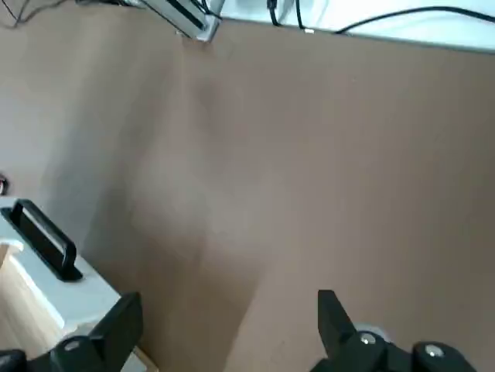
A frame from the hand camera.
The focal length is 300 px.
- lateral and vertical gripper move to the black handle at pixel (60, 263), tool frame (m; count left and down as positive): +0.230, +0.066
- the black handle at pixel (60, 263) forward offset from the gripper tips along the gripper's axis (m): 0.213
